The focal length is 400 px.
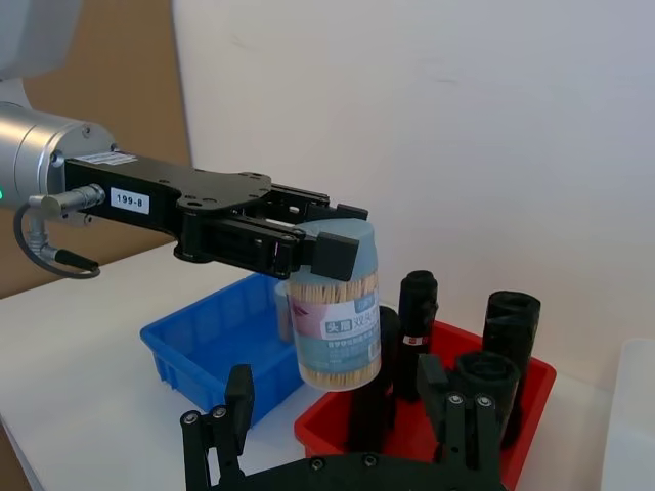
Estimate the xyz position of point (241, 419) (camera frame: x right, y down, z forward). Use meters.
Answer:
(-0.030, 0.062, 0.142)

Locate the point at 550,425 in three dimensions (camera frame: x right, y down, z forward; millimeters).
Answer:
(253, 203, 451)

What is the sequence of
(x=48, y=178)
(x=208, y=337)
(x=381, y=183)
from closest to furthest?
(x=48, y=178)
(x=208, y=337)
(x=381, y=183)

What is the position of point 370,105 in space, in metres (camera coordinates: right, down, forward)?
(0.065, -0.203, 0.581)

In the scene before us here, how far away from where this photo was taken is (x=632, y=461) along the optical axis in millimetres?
406

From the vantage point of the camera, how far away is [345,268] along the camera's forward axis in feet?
0.564

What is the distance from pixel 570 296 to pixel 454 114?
268mm

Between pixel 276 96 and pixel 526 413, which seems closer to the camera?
pixel 526 413

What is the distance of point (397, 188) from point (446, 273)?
145 millimetres

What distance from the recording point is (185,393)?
482mm

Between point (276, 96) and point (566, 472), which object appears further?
point (276, 96)

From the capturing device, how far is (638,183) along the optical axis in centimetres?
41.3

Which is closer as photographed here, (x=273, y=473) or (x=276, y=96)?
(x=273, y=473)

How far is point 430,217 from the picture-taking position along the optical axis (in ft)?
1.901

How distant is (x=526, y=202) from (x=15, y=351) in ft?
2.381

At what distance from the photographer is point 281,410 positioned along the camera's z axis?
469 millimetres

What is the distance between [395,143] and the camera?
22.72 inches

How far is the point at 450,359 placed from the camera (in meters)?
0.502

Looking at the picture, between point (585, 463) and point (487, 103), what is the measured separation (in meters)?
0.407

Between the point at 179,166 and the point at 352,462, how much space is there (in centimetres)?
18.2

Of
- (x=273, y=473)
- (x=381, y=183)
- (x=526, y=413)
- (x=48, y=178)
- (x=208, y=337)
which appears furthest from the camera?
(x=381, y=183)

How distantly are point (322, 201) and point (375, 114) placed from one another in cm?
39.0

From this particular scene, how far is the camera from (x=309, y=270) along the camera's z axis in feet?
0.601
